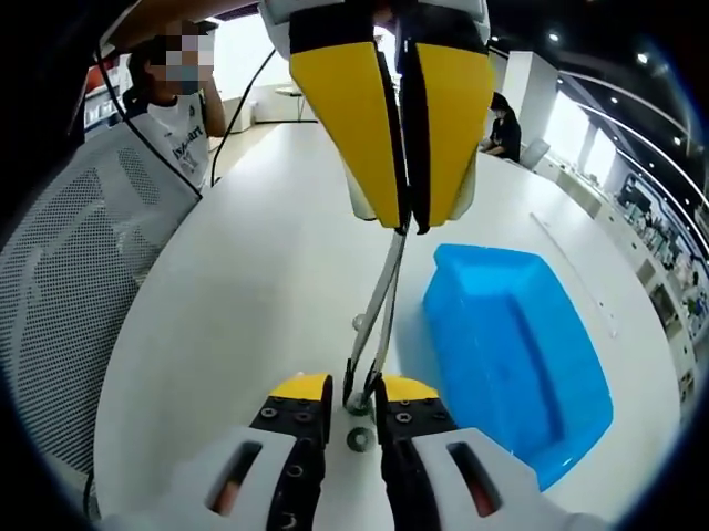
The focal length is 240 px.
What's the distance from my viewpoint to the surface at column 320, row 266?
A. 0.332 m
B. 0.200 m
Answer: B
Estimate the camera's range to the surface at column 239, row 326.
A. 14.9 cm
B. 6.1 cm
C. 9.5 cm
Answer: A
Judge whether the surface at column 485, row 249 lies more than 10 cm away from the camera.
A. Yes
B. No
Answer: A
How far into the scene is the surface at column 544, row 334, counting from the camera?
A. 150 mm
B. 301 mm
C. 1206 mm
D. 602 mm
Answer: A
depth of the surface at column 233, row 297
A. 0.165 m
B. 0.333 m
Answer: A
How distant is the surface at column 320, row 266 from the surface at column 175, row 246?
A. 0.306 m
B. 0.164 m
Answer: B
